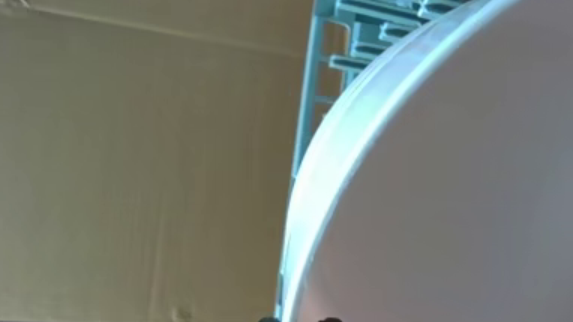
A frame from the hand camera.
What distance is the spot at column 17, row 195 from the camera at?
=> 23.1 in
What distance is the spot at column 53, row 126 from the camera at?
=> 23.4 in
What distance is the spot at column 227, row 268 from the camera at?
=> 25.5 in
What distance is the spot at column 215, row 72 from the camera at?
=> 25.2 in
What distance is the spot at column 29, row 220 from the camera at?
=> 23.3 in
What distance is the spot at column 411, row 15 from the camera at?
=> 17.7 in
